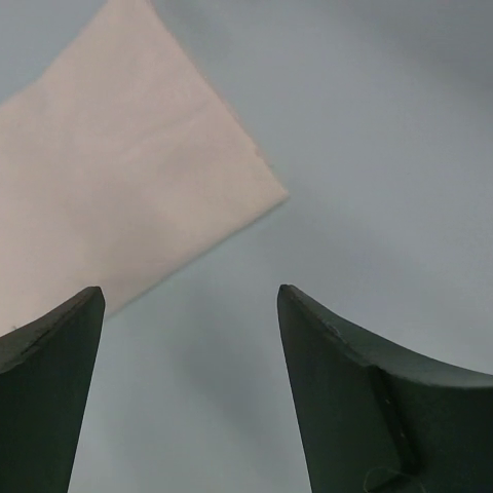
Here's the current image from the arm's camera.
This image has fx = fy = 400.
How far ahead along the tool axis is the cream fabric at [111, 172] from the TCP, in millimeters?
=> about 169 millimeters
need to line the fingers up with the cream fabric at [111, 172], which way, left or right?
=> left
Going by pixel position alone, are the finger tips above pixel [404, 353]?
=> yes
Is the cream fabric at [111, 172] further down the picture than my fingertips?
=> no
